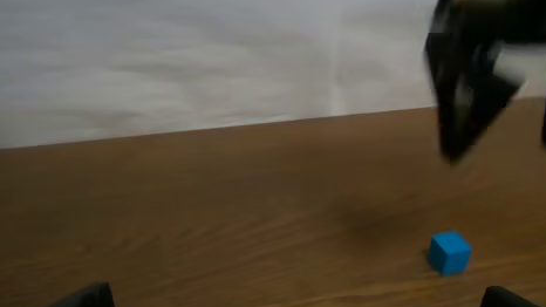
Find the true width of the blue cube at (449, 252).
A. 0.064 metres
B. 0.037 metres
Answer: B. 0.037 metres
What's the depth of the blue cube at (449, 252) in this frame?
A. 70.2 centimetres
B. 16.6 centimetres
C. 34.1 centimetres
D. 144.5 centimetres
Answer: C. 34.1 centimetres
